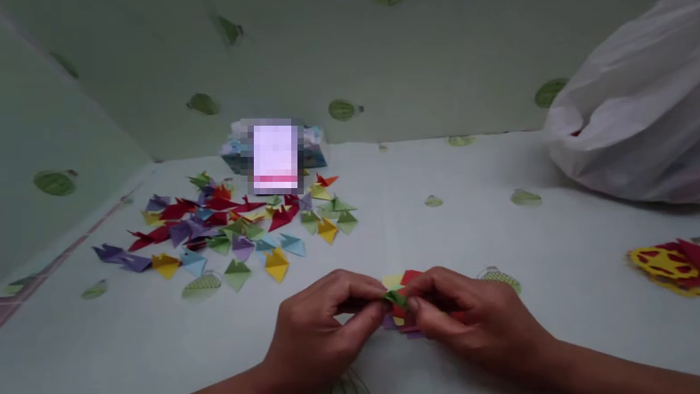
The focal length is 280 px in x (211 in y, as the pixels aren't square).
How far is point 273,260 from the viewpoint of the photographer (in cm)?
34.1

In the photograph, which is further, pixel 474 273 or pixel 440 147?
pixel 440 147

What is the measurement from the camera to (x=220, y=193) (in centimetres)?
49.4

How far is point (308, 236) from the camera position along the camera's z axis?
386 millimetres

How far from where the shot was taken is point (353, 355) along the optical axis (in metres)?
0.17

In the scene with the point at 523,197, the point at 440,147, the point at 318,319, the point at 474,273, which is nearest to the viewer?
the point at 318,319

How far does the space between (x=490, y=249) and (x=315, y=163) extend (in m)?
0.36

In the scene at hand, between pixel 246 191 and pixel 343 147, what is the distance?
22.5cm

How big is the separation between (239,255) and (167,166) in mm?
407

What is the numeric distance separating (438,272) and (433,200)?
0.26 m

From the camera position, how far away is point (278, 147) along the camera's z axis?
55.4 centimetres

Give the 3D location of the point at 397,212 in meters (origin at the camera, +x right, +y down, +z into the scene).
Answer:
(0.071, 0.030, 0.409)

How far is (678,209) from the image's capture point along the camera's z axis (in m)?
0.33

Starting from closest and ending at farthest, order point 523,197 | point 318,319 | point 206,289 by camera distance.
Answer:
point 318,319, point 206,289, point 523,197

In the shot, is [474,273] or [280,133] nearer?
[474,273]

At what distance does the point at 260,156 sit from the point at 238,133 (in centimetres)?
6.2

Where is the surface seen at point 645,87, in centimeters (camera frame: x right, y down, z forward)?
(36.3, -17.6, 34.3)

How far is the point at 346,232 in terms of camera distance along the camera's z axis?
378 millimetres

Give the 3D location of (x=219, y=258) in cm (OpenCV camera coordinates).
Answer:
(-17.2, 11.0, 37.5)

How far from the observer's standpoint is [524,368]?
0.14 m

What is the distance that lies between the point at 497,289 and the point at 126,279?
43.4 centimetres

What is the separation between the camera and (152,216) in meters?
0.47
